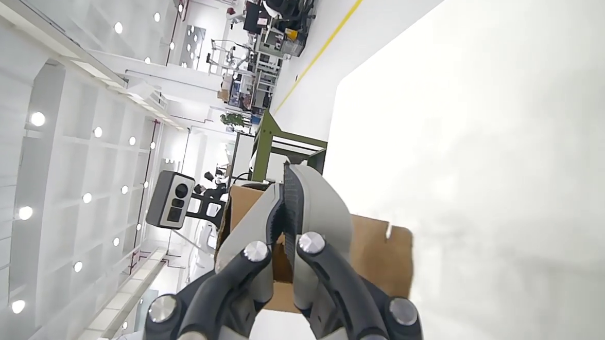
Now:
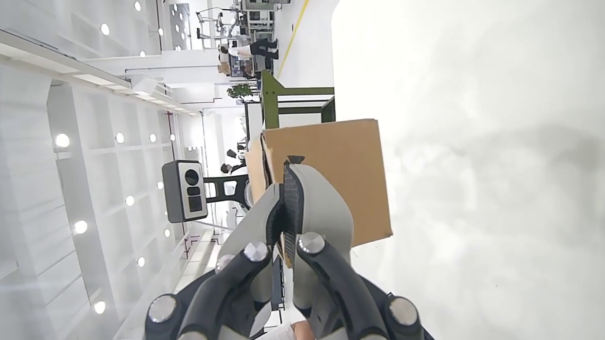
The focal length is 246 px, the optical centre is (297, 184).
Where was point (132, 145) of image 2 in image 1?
[108, 142]
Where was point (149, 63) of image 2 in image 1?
[152, 70]
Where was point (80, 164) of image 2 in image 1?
[47, 147]
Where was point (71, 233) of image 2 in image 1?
[12, 217]
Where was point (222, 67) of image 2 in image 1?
[221, 93]
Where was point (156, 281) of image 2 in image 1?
[88, 291]
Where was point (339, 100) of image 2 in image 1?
[329, 154]
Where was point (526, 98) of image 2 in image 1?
[481, 193]
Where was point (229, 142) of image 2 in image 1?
[209, 165]
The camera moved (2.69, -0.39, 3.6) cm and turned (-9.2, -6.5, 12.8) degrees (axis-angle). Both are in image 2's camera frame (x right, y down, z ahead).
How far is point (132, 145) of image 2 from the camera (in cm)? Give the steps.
In image 1: (108, 142)
Lens distortion: too large to triangulate
Depth by eye ≈ 563.2 cm
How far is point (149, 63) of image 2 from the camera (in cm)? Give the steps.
In image 1: (152, 70)
Lens distortion: small
Corrected for the turn = (152, 70) rotated by (9.2, 6.5, -12.8) degrees = (152, 62)
Parallax in x = 152 - 149 = 3 px, too small to triangulate
Depth by eye ≈ 527.1 cm
